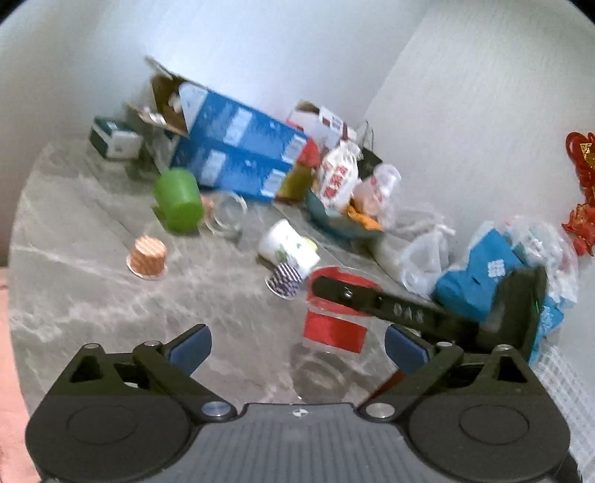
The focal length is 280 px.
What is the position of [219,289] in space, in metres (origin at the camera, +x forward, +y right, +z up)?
(0.327, -0.094, -0.032)

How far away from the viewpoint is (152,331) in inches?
8.84

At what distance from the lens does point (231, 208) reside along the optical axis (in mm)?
434

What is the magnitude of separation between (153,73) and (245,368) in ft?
2.298

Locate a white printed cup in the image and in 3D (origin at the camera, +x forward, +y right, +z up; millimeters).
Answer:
(290, 245), at (409, -10, 26)

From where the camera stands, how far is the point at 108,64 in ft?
1.327

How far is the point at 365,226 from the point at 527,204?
669mm

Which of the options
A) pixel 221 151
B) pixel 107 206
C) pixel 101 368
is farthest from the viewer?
pixel 221 151

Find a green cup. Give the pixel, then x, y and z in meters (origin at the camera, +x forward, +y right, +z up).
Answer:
(179, 201), at (0.358, -0.165, 0.087)

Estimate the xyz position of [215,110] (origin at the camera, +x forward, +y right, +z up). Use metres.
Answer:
(0.451, -0.154, 0.290)

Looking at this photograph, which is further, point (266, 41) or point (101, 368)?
point (266, 41)

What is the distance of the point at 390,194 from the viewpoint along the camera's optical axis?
0.671 m

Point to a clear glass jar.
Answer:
(229, 212)

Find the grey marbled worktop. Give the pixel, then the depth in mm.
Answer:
(93, 297), 211 mm

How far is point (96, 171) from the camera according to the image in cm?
39.3

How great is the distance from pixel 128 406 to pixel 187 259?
307 mm

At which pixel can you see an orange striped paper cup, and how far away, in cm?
(147, 256), 26.6 cm

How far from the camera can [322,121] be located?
0.841m

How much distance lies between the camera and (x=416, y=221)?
0.782m

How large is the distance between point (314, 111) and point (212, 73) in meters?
0.384

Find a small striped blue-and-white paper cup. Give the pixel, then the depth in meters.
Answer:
(285,281), 0.376 meters

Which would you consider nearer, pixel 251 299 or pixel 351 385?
pixel 351 385

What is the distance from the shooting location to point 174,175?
377 millimetres
